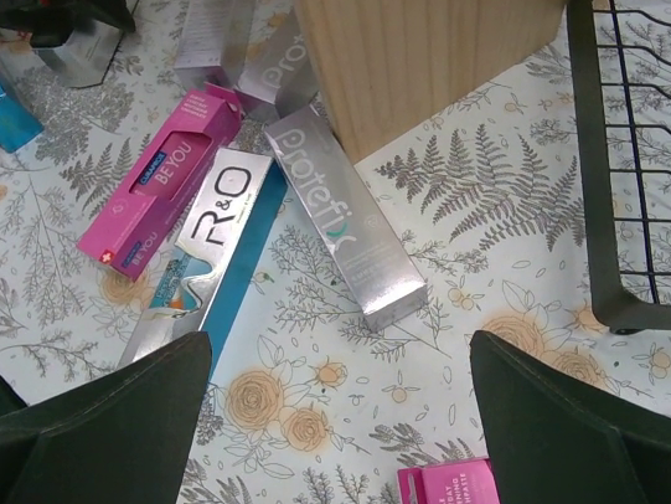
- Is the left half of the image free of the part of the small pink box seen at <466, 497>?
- yes
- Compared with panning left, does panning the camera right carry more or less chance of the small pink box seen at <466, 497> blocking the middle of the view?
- more
